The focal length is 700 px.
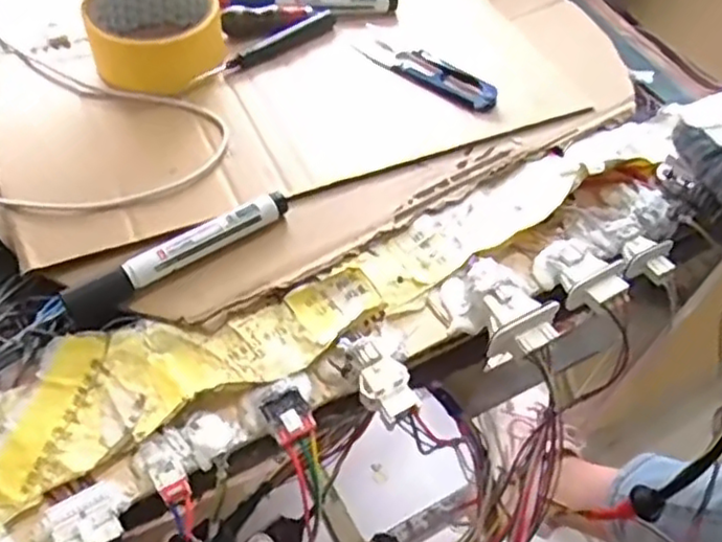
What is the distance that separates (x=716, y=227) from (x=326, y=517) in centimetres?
61.6

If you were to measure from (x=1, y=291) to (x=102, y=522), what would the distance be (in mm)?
160

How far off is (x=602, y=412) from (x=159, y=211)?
0.940 metres

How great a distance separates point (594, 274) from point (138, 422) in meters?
0.255

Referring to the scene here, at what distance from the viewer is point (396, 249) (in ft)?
1.348

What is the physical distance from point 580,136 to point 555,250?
117 millimetres

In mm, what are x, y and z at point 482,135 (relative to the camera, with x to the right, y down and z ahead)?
(82, -92, 471)

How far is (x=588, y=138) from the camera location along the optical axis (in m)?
0.480

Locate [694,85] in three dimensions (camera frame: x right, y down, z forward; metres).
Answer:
(0.263, -0.147, 0.550)

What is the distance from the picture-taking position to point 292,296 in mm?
382

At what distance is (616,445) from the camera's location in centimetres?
118.8

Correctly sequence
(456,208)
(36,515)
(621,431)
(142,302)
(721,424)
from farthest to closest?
(621,431) → (721,424) → (456,208) → (142,302) → (36,515)

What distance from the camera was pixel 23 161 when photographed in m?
0.427

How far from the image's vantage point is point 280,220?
0.410 metres

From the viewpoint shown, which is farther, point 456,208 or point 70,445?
point 456,208

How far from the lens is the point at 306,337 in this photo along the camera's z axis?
0.370 meters

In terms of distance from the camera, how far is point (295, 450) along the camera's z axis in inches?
13.44

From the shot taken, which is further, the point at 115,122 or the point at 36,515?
the point at 115,122

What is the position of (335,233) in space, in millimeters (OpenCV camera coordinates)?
(-15, -22, 410)

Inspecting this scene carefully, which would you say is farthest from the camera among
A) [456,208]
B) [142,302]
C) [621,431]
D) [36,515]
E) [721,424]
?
[621,431]

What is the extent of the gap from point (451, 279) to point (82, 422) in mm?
207

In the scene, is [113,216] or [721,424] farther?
[721,424]

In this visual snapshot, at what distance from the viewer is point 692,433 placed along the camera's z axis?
1.111 metres
